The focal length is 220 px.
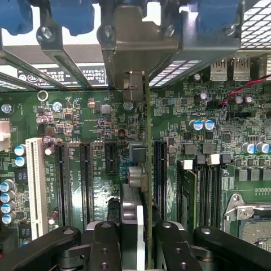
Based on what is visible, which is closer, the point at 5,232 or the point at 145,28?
the point at 145,28

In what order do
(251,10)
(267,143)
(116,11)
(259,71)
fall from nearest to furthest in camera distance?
(116,11)
(251,10)
(259,71)
(267,143)

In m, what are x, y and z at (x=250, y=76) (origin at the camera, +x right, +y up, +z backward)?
(0.091, 0.047, -0.183)

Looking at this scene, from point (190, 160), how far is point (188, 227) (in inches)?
2.13

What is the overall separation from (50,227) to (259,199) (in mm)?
183

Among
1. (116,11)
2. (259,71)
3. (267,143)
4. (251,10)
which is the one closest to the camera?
(116,11)

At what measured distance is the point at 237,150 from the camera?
196 mm

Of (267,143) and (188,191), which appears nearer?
(188,191)

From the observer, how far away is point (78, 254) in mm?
88

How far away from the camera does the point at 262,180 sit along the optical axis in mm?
199

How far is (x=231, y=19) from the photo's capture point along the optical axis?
0.068 m

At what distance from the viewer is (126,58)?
3.40 inches

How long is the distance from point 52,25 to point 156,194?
15.2 cm

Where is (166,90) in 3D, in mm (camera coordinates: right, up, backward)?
(25, 37, -186)

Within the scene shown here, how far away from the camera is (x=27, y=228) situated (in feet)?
0.590

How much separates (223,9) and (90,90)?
131 millimetres

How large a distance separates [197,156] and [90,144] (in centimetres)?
8.5

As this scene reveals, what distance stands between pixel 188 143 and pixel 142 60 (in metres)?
0.116

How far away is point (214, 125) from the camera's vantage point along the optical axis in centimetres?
18.3

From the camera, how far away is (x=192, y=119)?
0.190 m

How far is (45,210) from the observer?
178 mm

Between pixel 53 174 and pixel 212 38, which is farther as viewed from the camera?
pixel 53 174

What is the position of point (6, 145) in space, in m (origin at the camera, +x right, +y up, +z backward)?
(-0.102, -0.008, -0.168)
